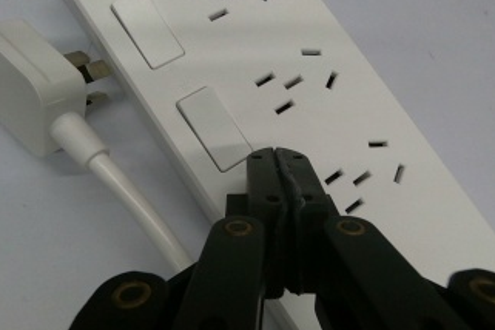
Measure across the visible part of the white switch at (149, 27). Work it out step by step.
Actual size ≈ 1.4 cm
Endpoints: (131, 39), (162, 19)
Size in pixels = sqrt((162 - 131)^2 + (39 - 19)^2) = 37 px
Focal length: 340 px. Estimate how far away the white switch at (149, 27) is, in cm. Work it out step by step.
Distance from the camera = focal length * actual size / size in pixels = 340 * 1.4 / 37 = 12.9 cm
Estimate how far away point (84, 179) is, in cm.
12.9
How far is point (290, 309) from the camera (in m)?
0.104
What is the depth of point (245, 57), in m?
0.126
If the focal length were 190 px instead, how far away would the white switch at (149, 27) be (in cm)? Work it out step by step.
Distance from the camera = focal length * actual size / size in pixels = 190 * 1.4 / 37 = 7.2 cm
